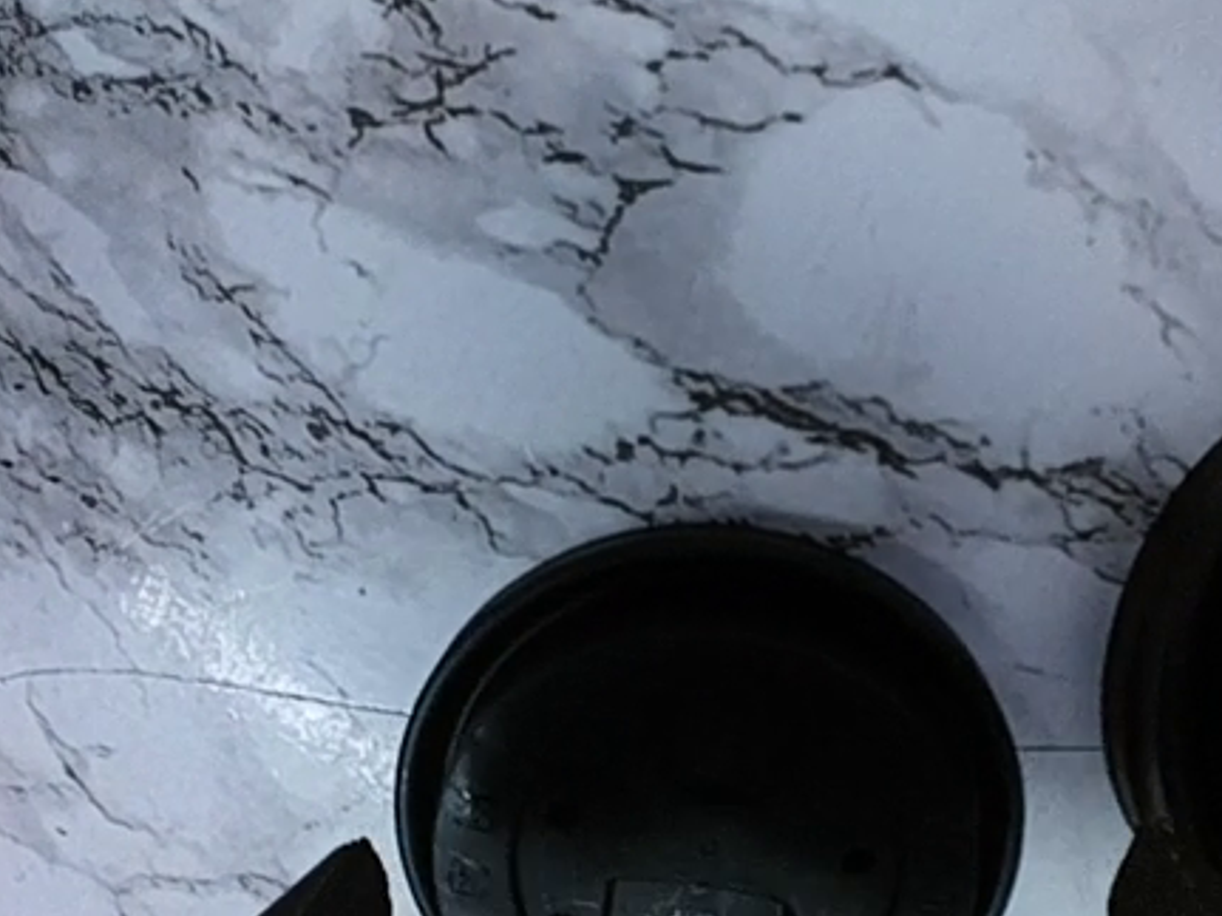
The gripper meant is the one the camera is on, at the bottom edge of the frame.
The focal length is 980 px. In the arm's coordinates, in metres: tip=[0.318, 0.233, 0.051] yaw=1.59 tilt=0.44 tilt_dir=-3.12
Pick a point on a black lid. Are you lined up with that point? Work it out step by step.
Black lid: at (713, 798)
Going straight down, the gripper lands at: (751, 825)
Offset right in the picture ≈ -0.005 m
Offset up in the picture ≈ 0.004 m
Picture right, in the arm's axes = (cos(yaw), sin(yaw)) = (cos(1.59), sin(1.59)) = (-0.019, 1.000)
Picture up, in the arm's axes = (-sin(yaw), cos(yaw)) = (-1.000, -0.019)
Move = offset right * picture right + offset up * picture up = -0.005 * (-0.019, 1.000) + 0.004 * (-1.000, -0.019) = (-0.004, -0.005) m
Goal = tip + move = (0.318, 0.233) + (-0.004, -0.005) = (0.314, 0.228) m
Distance to move = sqrt((-0.004)^2 + (-0.005)^2) = 0.006 m
Lined up (within 0.02 m)? 0.006 < 0.02, so yes
